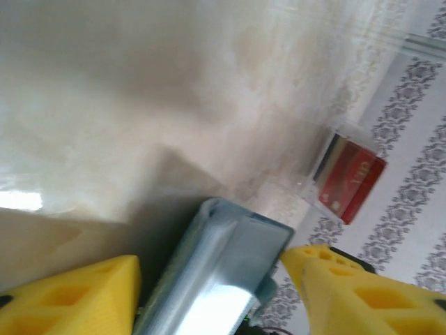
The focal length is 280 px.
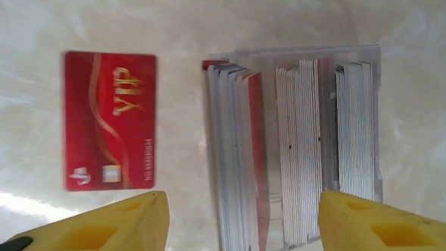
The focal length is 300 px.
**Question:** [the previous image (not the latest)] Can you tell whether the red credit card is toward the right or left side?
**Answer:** right

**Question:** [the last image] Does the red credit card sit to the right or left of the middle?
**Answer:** left

